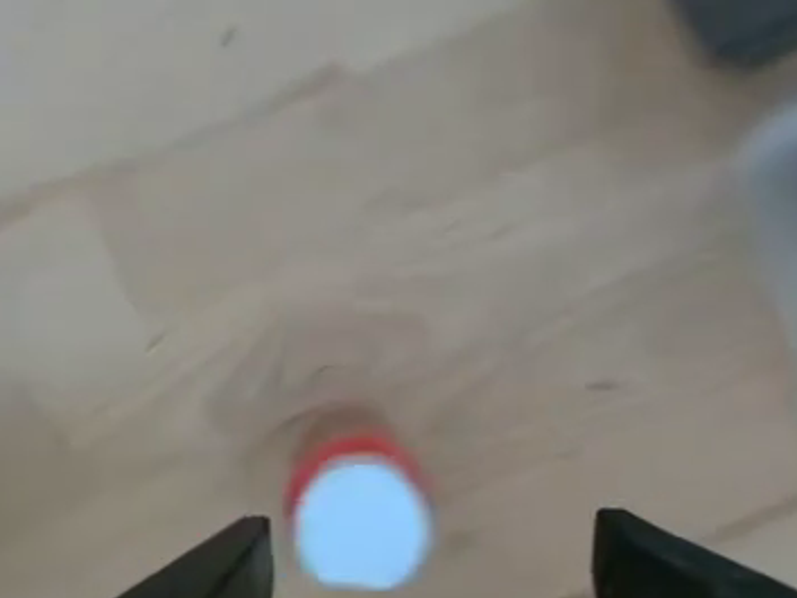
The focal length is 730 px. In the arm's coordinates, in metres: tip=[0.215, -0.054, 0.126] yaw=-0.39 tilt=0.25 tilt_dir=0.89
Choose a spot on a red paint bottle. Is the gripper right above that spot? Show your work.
Red paint bottle: pixel (360, 513)
Spot straight below the gripper: (394, 477)
Error right in the image ≈ -0.008 m
Error up in the image ≈ -0.008 m
Image right, in the arm's axes = (cos(yaw), sin(yaw)) = (cos(-0.39), sin(-0.39)) = (0.925, -0.380)
Image up, in the arm's axes = (-sin(yaw), cos(yaw)) = (0.380, 0.925)
Move = error right · image right + error up · image up = -0.008 · (0.925, -0.380) + (-0.008) · (0.380, 0.925) = (-0.010, -0.004) m
New position = tip + move = (0.215, -0.054) + (-0.010, -0.004) = (0.205, -0.058) m
Distance to move = √((-0.010)² + (-0.004)²) = 0.011 m
Lined up (within 0.02 m)? 0.011 < 0.02, so yes
